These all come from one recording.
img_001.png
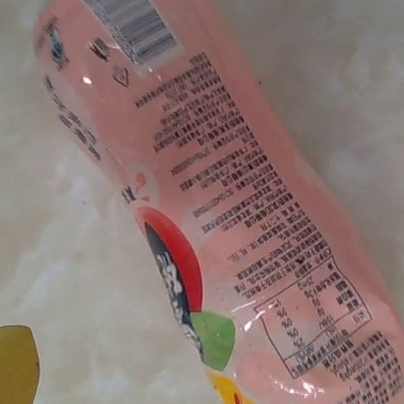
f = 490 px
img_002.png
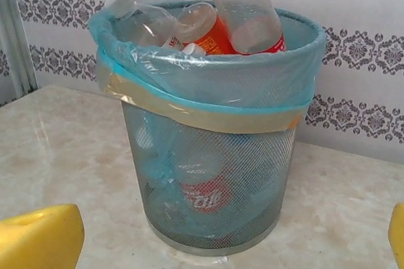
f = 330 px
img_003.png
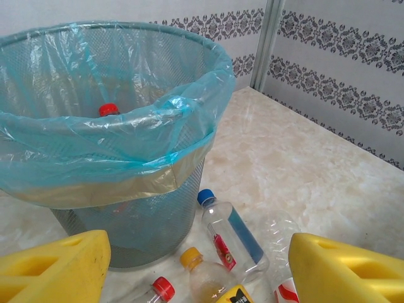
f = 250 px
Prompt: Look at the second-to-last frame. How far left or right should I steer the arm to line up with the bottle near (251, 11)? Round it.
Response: Right by 2 centimeters.

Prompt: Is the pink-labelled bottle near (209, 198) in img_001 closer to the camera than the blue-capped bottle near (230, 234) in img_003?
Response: Yep.

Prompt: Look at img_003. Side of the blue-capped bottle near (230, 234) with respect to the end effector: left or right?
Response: Right.

